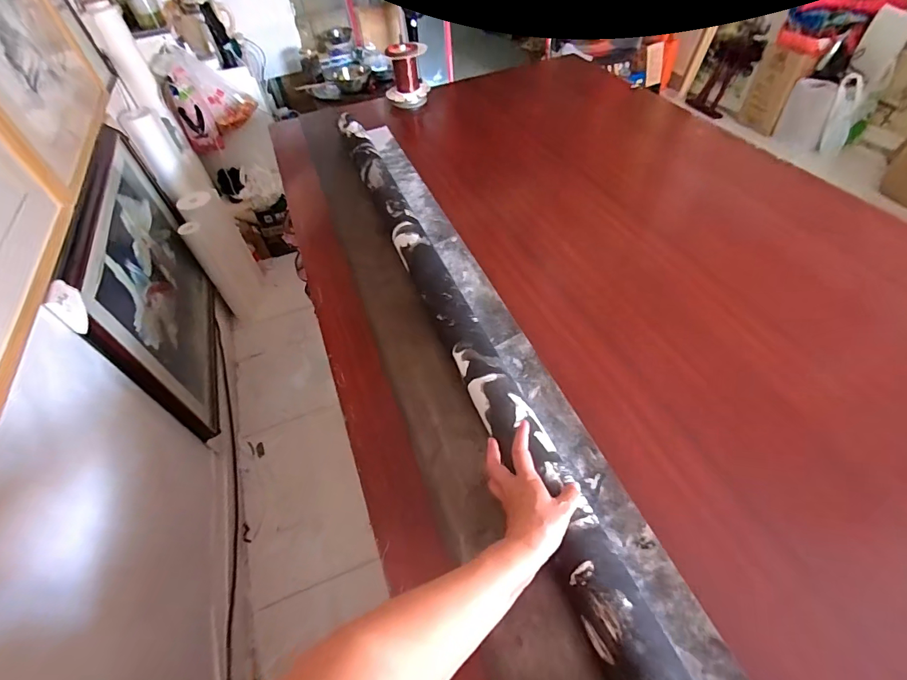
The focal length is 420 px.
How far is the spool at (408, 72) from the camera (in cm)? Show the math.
Endpoints: (407, 42), (407, 109)
True size ≈ 22.8 cm
Size in the image = 109 - 42 = 67 px
Depth = focal length · true size / size in the image = 420 · 22.8 / 67 = 142.9 cm
